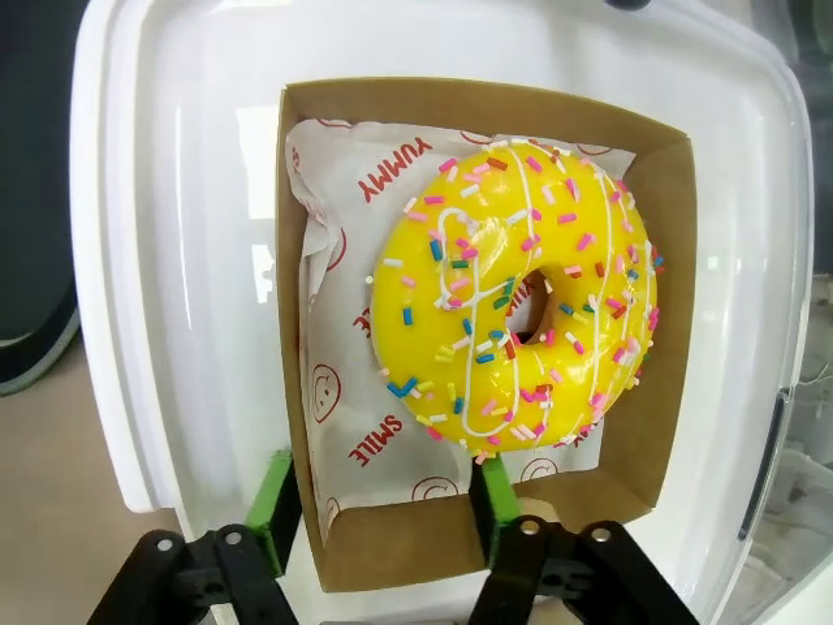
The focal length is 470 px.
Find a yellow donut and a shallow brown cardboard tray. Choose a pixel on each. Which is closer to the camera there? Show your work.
Yellow donut: at (510, 211), depth ≈ 11.3 cm
Shallow brown cardboard tray: at (404, 543), depth ≈ 13.8 cm
Comparison: 11.3 < 13.8
Closer: yellow donut
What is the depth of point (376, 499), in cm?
15.7
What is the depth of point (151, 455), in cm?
14.0
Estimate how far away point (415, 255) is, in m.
0.118
